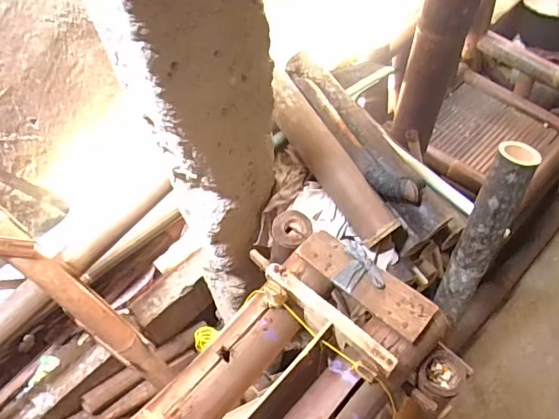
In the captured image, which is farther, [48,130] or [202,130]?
[48,130]

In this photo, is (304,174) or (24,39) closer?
(304,174)

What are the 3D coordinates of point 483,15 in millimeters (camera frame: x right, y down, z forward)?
(702, -667, 1540)

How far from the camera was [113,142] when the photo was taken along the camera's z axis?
1.480 meters

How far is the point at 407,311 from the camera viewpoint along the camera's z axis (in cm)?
53.3

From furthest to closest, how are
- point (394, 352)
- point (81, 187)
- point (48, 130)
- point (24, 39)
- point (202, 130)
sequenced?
point (81, 187), point (48, 130), point (24, 39), point (202, 130), point (394, 352)

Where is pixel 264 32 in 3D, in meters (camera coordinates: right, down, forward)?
(-0.019, -0.230, 0.603)

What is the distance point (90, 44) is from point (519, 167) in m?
1.068

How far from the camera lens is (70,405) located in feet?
3.896

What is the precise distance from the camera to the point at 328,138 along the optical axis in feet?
2.702

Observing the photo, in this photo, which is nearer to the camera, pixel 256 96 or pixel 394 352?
pixel 394 352

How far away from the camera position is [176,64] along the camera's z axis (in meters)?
0.537

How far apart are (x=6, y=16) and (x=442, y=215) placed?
1.000 metres

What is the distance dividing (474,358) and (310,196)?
100.7 cm

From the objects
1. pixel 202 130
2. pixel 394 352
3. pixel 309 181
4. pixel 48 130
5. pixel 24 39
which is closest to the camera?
pixel 394 352

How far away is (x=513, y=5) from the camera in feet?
6.238

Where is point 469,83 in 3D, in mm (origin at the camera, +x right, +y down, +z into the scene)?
(691, -459, 1633)

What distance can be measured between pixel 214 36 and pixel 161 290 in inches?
33.64

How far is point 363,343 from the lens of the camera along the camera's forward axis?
50.9 cm

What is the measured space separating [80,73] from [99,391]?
823 mm

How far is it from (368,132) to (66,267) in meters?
0.666

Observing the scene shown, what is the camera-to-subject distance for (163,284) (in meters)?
1.260

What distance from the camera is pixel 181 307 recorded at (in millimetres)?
1283
